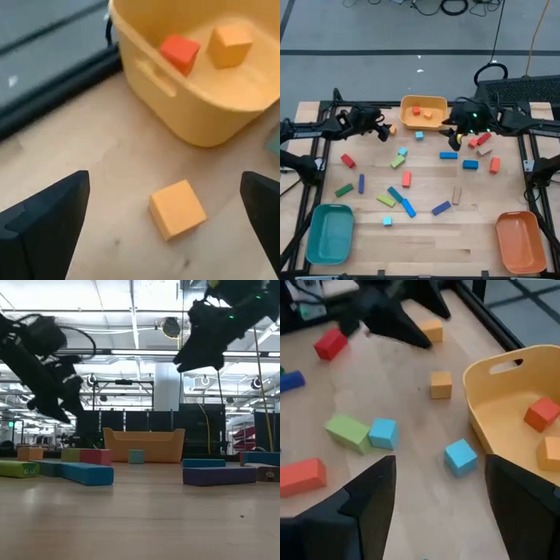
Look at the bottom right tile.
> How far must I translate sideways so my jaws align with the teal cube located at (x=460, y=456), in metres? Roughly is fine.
right by 0.04
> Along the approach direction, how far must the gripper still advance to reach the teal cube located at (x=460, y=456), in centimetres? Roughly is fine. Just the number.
17
